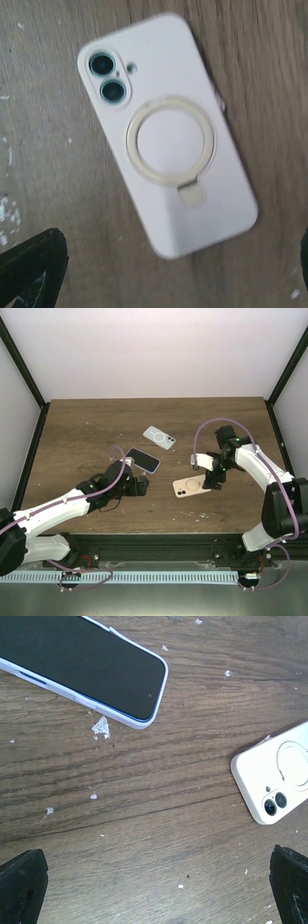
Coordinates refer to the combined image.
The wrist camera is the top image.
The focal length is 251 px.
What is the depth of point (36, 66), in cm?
16.8
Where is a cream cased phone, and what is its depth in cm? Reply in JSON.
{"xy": [168, 138], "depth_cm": 16.1}
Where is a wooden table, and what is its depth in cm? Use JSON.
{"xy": [303, 90], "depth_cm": 17.3}
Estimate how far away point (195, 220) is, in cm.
16.6
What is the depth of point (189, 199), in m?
0.165
